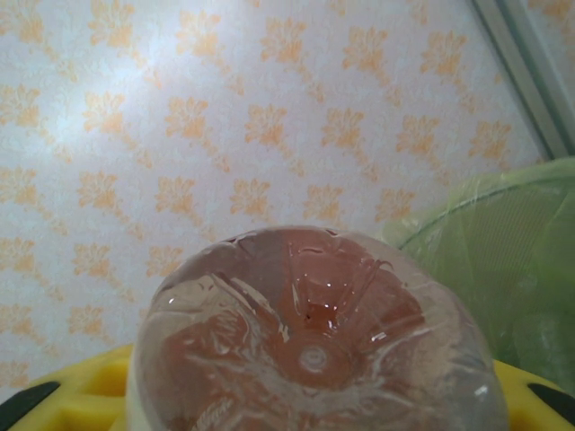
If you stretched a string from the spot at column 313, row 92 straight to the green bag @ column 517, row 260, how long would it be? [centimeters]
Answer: 29.4 centimetres
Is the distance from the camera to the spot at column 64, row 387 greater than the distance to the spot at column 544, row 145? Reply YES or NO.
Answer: NO
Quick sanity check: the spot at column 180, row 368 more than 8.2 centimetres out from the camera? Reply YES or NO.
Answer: NO
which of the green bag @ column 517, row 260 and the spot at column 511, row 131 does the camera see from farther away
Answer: the spot at column 511, row 131
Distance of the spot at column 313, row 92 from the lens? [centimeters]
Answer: 41.3 centimetres
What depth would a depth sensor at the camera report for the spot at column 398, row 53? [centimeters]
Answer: 40.5 centimetres
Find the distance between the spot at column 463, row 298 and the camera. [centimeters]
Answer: 39.1 centimetres
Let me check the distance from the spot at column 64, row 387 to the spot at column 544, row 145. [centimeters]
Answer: 52.2 centimetres
